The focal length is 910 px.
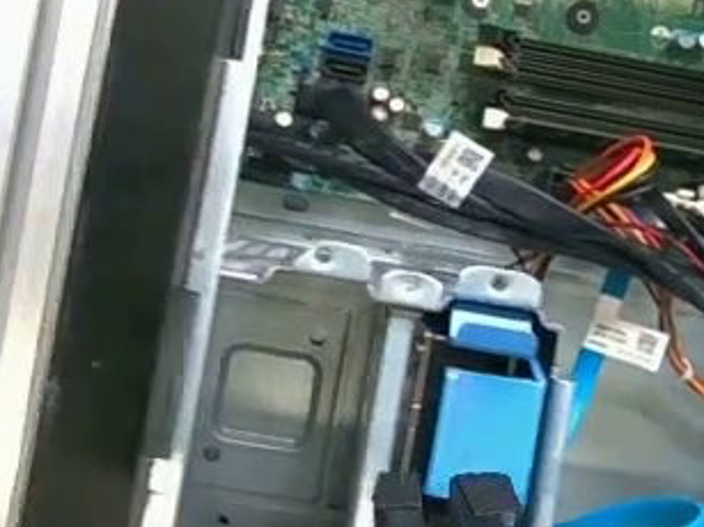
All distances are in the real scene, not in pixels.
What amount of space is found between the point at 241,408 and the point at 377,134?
0.427 ft

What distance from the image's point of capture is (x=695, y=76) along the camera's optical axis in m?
0.32

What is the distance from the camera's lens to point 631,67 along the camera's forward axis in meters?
0.32

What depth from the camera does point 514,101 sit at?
0.32 m

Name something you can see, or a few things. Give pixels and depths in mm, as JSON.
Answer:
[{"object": "blue-tabbed disk", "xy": [482, 397], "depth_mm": 188}, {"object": "silver perforated cage", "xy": [267, 397], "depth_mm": 343}]

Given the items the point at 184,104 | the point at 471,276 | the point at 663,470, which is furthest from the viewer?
the point at 663,470

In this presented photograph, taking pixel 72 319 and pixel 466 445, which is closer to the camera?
pixel 72 319

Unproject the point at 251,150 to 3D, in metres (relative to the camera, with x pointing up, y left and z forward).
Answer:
(0.040, 0.035, 0.315)

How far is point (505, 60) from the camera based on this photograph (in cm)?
30.6

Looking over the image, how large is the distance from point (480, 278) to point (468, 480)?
4.4cm

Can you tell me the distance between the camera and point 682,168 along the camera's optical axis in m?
0.32

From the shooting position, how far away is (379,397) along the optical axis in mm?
191

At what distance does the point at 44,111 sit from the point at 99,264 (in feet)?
0.64

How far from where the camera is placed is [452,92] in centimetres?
32.3

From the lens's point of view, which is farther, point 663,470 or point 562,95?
point 663,470

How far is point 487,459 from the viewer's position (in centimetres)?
18.9

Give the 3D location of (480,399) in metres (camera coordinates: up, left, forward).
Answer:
(-0.027, -0.026, 0.189)

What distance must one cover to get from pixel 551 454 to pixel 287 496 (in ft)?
0.54
